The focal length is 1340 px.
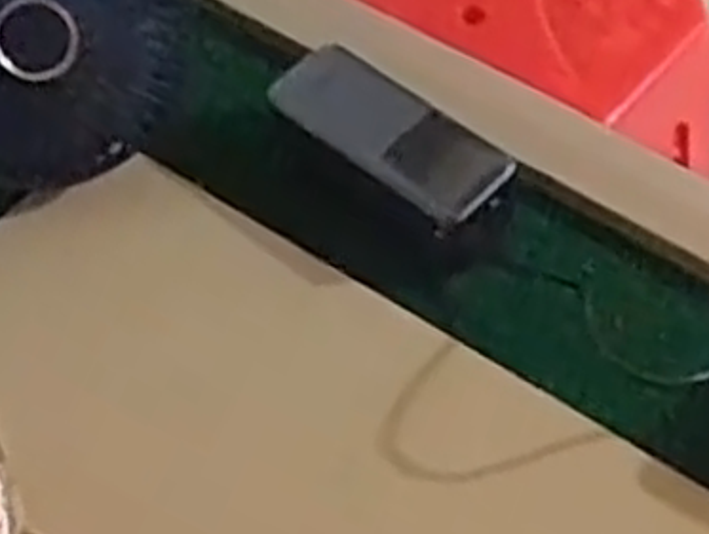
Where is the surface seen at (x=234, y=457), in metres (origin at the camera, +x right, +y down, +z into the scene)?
(-0.055, 0.088, 0.623)

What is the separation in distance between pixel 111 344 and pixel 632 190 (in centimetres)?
27.2

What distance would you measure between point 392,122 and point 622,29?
15.30 inches

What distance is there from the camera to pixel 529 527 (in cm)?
59.3

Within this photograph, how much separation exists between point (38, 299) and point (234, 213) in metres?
0.107

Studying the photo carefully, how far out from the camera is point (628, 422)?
60.6cm

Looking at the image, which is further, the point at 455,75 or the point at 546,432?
the point at 455,75

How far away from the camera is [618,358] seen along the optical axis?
60.6 cm

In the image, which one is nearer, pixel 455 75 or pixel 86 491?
pixel 86 491

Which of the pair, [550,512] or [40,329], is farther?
[40,329]

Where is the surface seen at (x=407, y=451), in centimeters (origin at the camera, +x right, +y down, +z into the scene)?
(2.4, 8.4, 61.3)

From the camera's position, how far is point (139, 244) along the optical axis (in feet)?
2.248

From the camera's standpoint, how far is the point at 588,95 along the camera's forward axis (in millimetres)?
997

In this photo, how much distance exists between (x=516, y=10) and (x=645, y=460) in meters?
0.502

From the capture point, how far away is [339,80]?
69.7 centimetres

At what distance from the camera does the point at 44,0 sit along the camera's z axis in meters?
0.659

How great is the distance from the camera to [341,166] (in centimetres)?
66.9

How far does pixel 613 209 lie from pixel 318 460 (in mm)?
200

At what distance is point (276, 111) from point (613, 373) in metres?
0.221

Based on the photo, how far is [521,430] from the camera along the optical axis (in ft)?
2.018

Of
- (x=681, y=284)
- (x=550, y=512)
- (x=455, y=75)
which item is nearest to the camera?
(x=550, y=512)

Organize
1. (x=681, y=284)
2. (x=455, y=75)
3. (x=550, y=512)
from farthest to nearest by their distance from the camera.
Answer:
1. (x=455, y=75)
2. (x=681, y=284)
3. (x=550, y=512)

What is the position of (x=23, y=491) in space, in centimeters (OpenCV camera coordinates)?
(-14.7, 10.0, 60.8)
